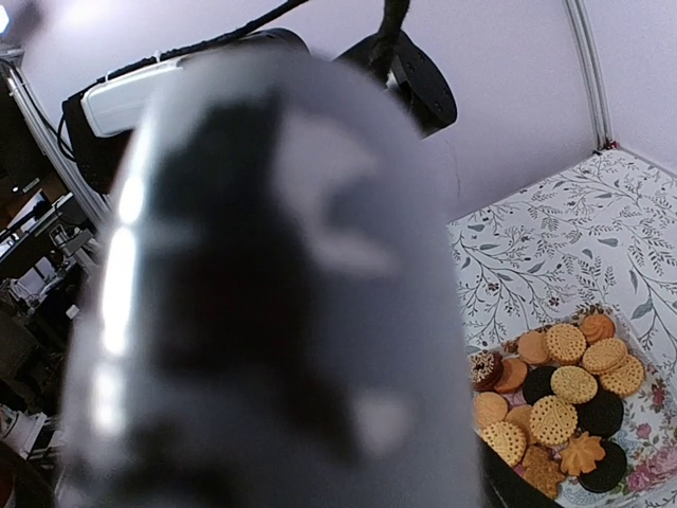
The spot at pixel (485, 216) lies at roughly 58.9 centimetres from the camera.
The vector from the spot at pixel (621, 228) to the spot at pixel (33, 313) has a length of 376.9 centimetres.
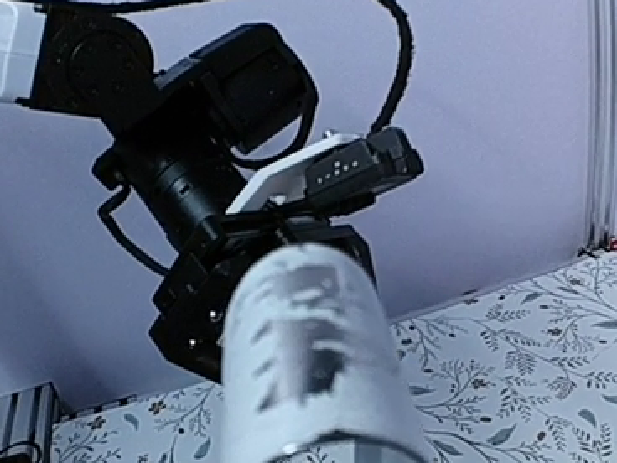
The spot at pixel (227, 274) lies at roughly 24.6 centimetres from the camera.
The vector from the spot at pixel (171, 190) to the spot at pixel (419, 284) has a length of 42.8 centimetres.
